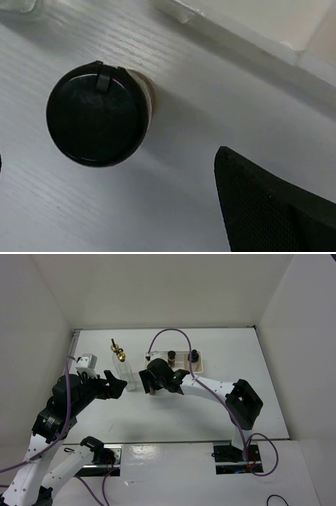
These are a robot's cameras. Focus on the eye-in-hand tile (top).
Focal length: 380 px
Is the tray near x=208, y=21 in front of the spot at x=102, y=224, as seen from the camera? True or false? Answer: true
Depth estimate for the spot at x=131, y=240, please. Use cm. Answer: 26 cm
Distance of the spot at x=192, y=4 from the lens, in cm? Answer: 15 cm
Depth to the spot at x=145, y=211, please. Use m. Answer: 0.26 m
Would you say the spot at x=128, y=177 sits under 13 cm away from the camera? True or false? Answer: false
